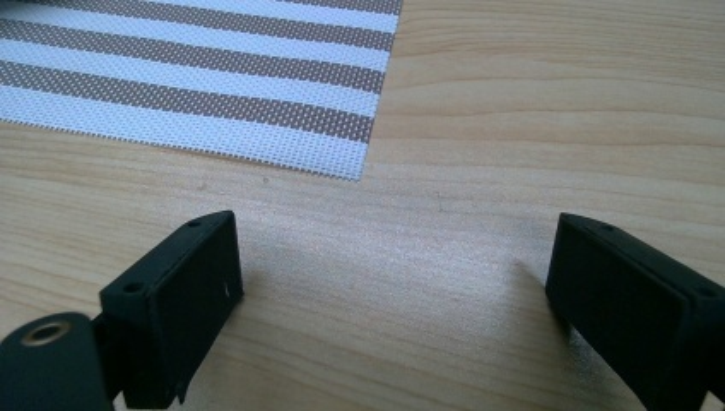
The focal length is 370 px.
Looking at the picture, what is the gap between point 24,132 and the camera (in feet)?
0.414

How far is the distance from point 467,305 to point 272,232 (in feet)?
0.191

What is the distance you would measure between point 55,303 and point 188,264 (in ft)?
0.208

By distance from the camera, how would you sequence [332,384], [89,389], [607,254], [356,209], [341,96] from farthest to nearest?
1. [341,96]
2. [356,209]
3. [332,384]
4. [607,254]
5. [89,389]

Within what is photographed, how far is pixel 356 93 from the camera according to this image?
13.4 cm

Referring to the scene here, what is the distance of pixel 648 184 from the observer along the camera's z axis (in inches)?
4.63

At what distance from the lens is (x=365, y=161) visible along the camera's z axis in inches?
4.75

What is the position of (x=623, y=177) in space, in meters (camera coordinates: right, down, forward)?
(0.084, -0.009, 0.119)

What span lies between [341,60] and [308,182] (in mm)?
55

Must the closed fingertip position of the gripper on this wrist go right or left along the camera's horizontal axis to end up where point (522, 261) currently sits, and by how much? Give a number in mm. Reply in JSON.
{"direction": "right", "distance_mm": 37}

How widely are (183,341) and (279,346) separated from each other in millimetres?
34

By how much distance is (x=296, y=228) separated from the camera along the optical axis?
10.9cm

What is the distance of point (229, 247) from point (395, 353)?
4.8 cm

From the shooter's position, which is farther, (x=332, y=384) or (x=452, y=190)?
(x=452, y=190)

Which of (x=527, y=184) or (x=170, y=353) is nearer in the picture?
(x=170, y=353)

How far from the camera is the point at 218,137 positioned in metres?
0.125

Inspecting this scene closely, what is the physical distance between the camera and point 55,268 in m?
0.104

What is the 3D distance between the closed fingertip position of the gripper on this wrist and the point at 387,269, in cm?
1.4

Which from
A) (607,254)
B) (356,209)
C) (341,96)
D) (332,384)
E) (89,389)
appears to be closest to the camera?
(89,389)

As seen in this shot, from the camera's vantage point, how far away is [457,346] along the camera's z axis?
94mm

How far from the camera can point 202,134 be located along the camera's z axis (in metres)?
0.125

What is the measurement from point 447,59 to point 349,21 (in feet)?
0.144

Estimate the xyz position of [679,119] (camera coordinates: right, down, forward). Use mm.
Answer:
(112, -31, 130)

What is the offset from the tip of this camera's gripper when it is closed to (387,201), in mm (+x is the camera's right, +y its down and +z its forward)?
(-1, -8, 2)

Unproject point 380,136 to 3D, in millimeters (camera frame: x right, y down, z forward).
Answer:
(6, -23, 126)

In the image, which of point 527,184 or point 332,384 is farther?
point 527,184

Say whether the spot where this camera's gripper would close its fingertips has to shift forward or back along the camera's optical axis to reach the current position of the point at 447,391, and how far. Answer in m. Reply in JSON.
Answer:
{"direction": "back", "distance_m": 0.023}
